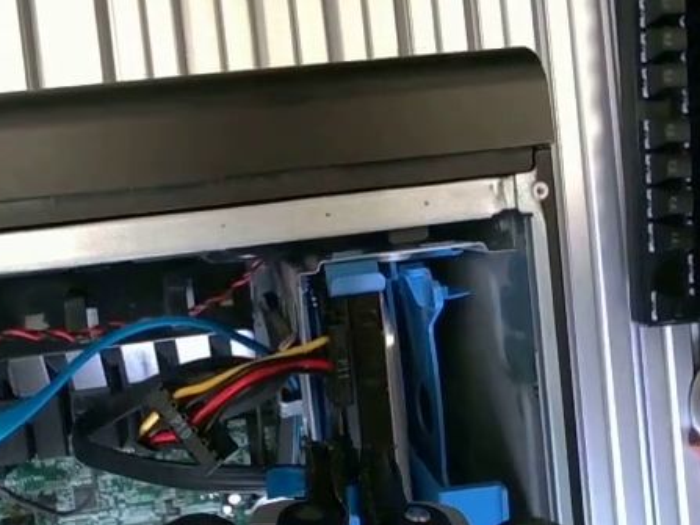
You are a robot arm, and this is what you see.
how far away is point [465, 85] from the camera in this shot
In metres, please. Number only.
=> 0.173
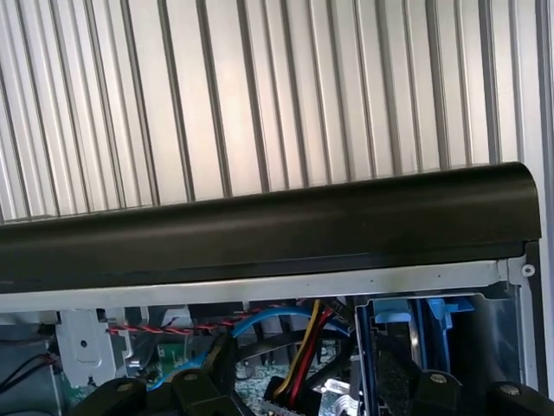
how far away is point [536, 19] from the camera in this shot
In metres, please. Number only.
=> 0.273
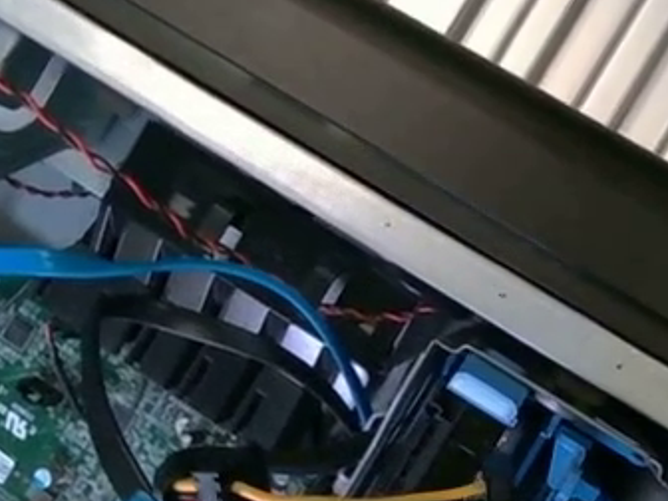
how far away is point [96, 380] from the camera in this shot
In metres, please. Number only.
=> 0.180
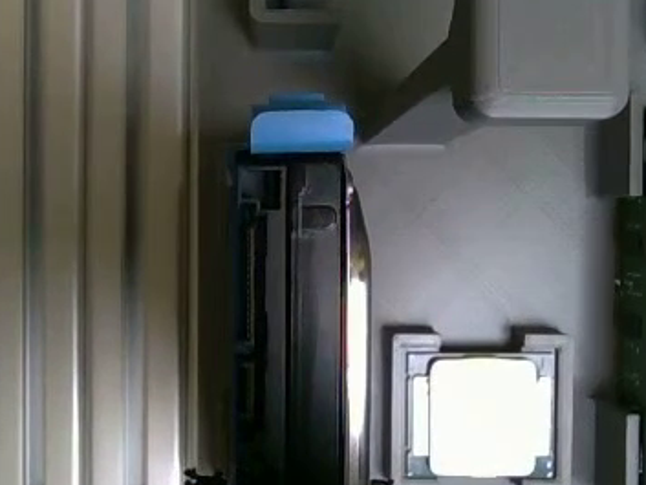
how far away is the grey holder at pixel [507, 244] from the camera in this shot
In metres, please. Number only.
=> 0.275
